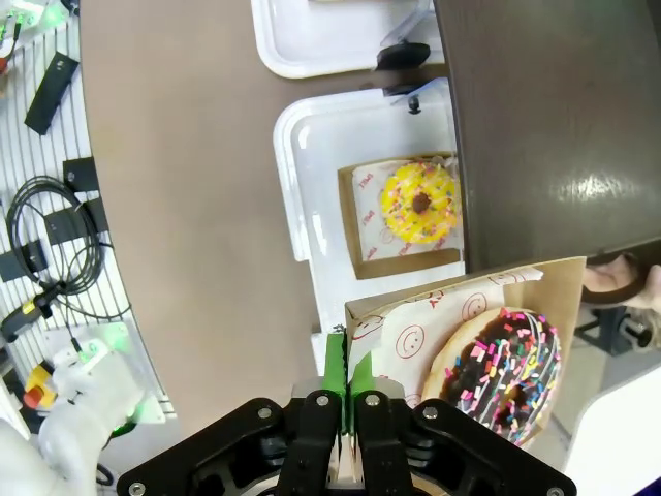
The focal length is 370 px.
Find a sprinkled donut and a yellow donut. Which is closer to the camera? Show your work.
Sprinkled donut: at (497, 369), depth ~ 15.6 cm
Yellow donut: at (418, 207), depth ~ 40.9 cm
Depths: 15.6 < 40.9
Closer to the camera: sprinkled donut
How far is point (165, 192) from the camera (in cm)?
42.6
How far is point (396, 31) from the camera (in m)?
0.366
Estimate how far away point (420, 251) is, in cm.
45.2
